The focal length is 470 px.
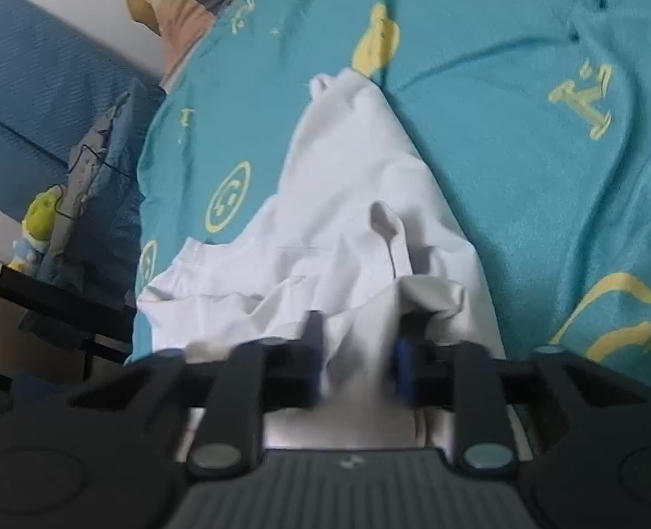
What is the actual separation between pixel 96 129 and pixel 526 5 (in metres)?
1.076

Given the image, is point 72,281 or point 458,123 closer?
point 458,123

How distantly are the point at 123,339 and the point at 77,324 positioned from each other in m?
0.105

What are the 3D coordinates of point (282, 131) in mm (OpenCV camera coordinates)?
(-40, -121, 412)

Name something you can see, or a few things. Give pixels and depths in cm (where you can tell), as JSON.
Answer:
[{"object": "blue chair", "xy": [34, 93], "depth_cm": 107.6}, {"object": "white shirt", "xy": [365, 212]}]

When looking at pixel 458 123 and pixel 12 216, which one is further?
pixel 12 216

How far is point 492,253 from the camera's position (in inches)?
8.36

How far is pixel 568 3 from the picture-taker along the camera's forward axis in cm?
23.3

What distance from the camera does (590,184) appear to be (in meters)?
0.184

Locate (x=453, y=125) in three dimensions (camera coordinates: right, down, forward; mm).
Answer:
(76, -82, 262)

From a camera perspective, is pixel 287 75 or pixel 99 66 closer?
pixel 287 75

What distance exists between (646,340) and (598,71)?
0.143m

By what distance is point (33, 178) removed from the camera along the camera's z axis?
1.211 metres

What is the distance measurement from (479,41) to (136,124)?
885mm

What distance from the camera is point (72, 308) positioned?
0.821 metres

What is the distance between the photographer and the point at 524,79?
0.239 meters

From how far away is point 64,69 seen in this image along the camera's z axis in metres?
1.068

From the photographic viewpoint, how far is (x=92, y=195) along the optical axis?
92.8cm
